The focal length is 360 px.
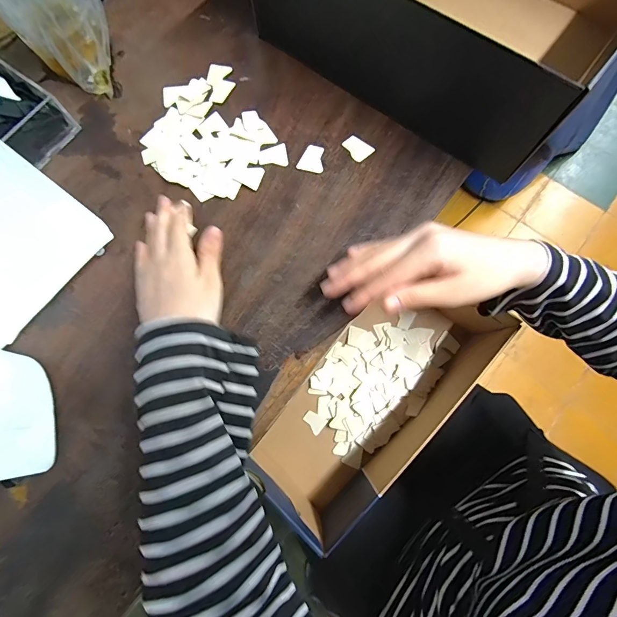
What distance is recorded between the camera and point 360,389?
48.9 centimetres

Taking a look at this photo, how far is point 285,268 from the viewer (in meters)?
0.342

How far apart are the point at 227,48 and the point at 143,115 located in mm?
126

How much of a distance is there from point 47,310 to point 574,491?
23.53 inches

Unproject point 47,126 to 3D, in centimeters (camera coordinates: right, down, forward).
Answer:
(-27.5, -19.2, 37.4)

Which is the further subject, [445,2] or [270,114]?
[445,2]

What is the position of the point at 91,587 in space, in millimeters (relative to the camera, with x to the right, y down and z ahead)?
(-170, 219, 279)

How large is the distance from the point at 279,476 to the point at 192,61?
0.516 m

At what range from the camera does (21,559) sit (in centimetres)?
28.6

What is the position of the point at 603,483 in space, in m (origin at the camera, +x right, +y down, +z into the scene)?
(0.482, 0.287, 0.582)

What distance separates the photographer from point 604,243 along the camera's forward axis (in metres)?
1.149

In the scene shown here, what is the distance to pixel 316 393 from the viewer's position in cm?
49.7

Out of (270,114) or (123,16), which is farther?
(123,16)

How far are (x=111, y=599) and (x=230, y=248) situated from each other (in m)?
0.306

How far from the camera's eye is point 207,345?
28.0 centimetres

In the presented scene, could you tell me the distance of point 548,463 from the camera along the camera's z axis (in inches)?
17.29

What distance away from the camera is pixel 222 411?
0.302 m

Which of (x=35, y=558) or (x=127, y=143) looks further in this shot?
(x=127, y=143)

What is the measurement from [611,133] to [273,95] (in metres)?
1.398

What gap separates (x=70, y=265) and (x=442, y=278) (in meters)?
0.334

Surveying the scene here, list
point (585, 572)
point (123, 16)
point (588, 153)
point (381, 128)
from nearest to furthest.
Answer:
point (585, 572) → point (381, 128) → point (123, 16) → point (588, 153)

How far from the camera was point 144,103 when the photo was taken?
39.3 cm

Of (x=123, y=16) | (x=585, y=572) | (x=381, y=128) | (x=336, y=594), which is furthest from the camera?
(x=336, y=594)
